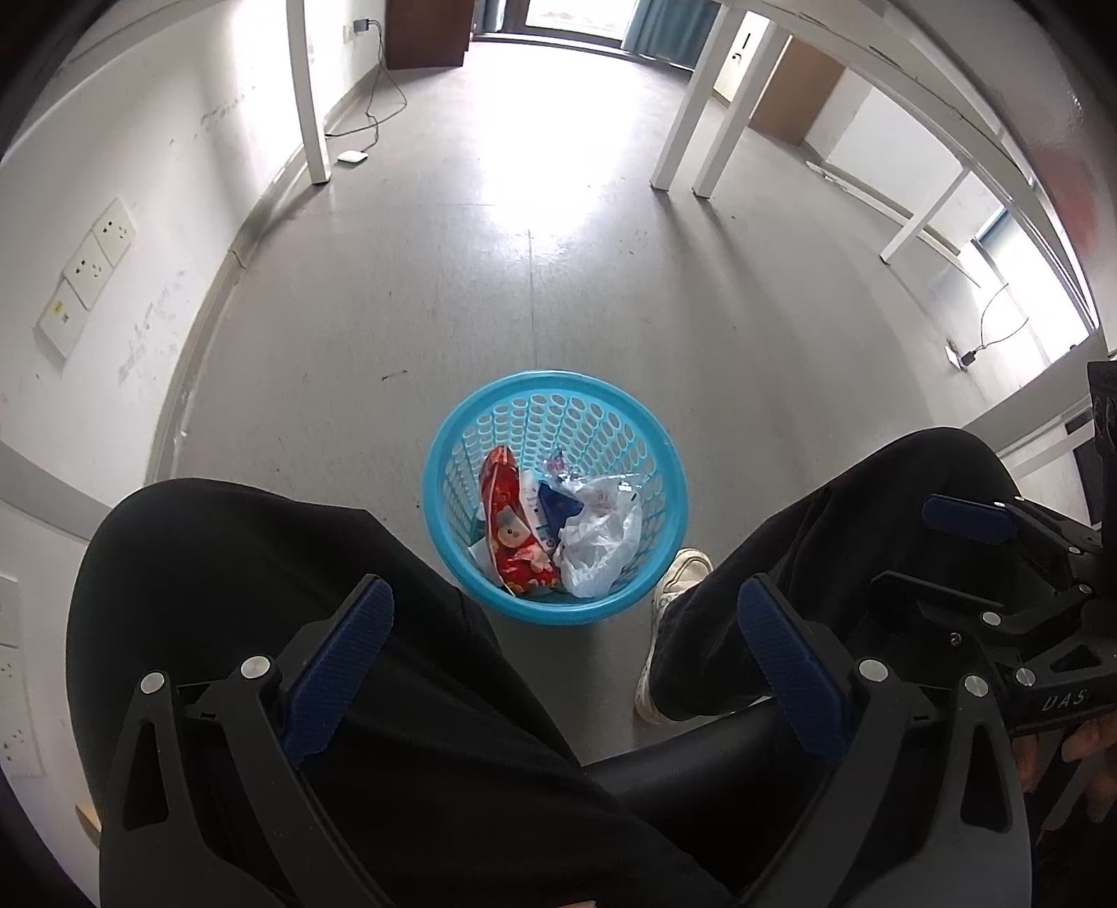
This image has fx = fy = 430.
### From the camera's viewpoint, would 'go right of the red snack wrapper' be a good hint for finding the white shoe?
Yes.

### If this photo were flipped vertically, top to bottom, would the red snack wrapper be on the left or right side of the white shoe?
Left.

